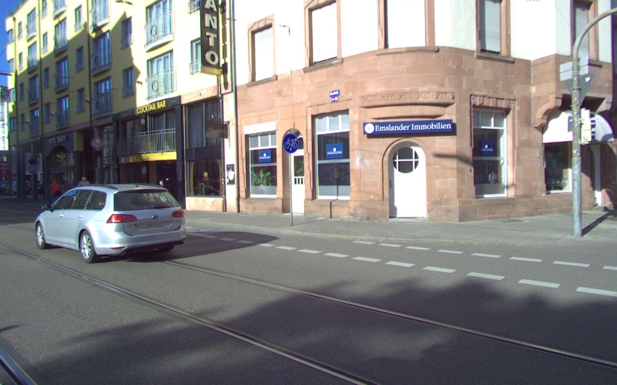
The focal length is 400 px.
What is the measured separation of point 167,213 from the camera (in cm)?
649

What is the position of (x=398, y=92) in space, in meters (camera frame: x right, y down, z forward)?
(2.68, -2.90, 11.90)

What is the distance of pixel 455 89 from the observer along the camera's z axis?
39.7 ft

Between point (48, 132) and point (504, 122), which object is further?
point (48, 132)

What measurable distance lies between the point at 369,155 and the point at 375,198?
131 centimetres

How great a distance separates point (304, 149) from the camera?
14056 millimetres

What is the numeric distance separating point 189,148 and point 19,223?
740 centimetres

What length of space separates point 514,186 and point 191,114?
14.1 meters

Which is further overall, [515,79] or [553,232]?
[515,79]

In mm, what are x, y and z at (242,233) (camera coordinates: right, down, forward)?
(-1841, 1114, 11195)

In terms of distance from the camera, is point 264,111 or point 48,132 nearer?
point 264,111

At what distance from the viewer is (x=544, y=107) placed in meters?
13.3

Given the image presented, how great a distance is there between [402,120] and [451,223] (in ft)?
10.9

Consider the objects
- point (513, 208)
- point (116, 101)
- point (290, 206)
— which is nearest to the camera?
point (513, 208)

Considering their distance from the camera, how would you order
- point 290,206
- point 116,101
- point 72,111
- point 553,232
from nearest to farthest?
point 553,232 < point 290,206 < point 116,101 < point 72,111

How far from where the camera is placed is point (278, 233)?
1148 centimetres

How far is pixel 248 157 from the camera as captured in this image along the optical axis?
16.4m

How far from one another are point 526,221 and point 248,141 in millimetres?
10335

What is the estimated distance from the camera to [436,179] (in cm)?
1230

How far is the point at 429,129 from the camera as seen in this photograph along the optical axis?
39.6 ft

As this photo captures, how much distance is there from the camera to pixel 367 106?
40.8ft

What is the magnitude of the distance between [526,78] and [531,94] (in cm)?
53

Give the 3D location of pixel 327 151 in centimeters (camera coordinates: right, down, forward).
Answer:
(65, -135, 1377)
